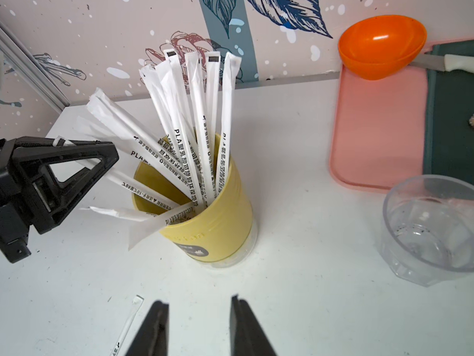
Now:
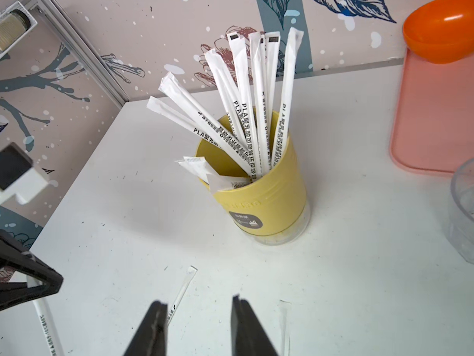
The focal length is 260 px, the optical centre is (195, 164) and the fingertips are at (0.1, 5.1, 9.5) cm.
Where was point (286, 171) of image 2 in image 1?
[229, 201]
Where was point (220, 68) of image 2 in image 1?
[158, 87]
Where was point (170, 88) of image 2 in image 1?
[99, 110]
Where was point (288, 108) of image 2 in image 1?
[228, 135]
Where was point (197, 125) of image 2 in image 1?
[134, 148]
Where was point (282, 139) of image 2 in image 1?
[224, 167]
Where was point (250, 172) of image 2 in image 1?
[192, 198]
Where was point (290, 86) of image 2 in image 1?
[229, 110]
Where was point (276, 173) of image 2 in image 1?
[219, 205]
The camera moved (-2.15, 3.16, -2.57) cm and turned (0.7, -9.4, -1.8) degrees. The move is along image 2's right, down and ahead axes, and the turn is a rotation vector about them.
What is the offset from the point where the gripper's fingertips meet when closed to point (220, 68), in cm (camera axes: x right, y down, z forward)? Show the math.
In image 1: (158, 87)
Lens distortion: small, but non-square pixels can throw off triangulation
Estimated depth ≈ 31.1 cm
Right of the camera ≈ 2.9 cm
Down from the camera ≈ -10.6 cm
Offset = (right, down, depth) - fingertips = (2.9, -10.6, 31.1) - (0.1, 5.1, 9.5) = (2.8, -15.7, 21.6) cm
Would the fingertips close on that exact spot? no
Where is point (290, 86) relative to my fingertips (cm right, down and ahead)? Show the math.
In image 1: (229, 110)
Lens distortion: small
With the camera's turn undone = (229, 110) rotated by (-0.7, 9.4, 1.8) degrees = (275, 113)
Parallax in y = 113 - 86 = 27 px
Pixels from centre = 113 - 164 = -51 px
Depth = (focal length * move down - pixels from centre * move ahead) / parallax = (260 * 3.16 - (-51) * (-2.57)) / 27 = (821.6 - 131.07) / 27 = 690.53 / 27 = 25.6 cm
Right of the camera ≈ 9.3 cm
Down from the camera ≈ -7.1 cm
Offset = (right, down, depth) - fingertips = (9.3, -7.1, 25.6) - (0.1, 5.1, 9.5) = (9.2, -12.2, 16.1) cm
Would the fingertips close on that exact spot? no
